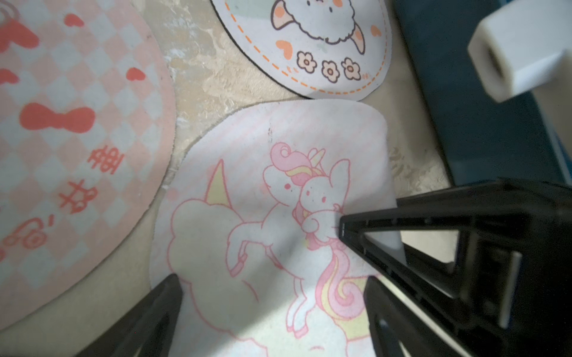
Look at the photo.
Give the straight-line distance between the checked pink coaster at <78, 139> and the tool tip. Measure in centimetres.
About 10.7cm.
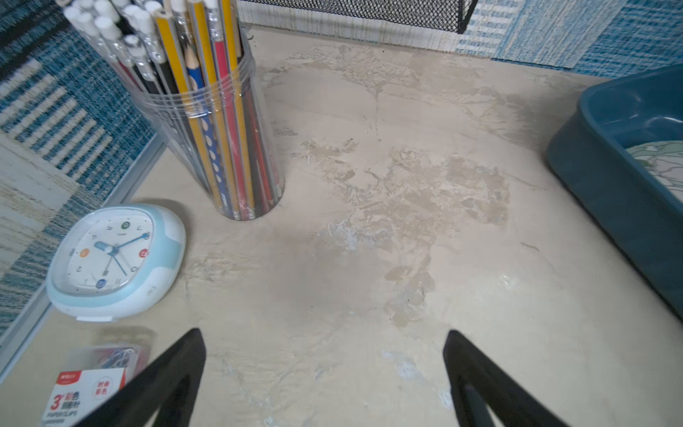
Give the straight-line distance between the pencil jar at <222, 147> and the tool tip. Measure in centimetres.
About 13.3cm.
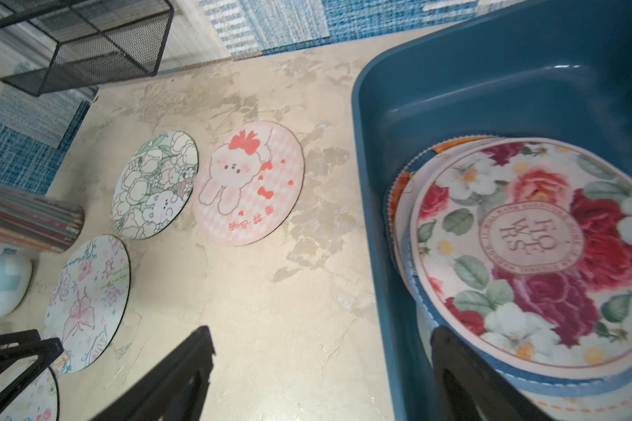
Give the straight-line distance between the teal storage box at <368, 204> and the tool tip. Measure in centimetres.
About 12.0cm.
